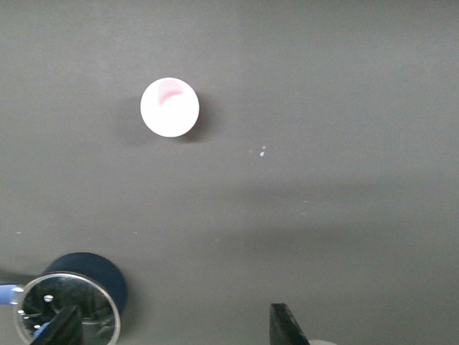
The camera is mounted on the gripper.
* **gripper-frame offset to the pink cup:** left 3.2cm, up 18.1cm and forward 35.1cm
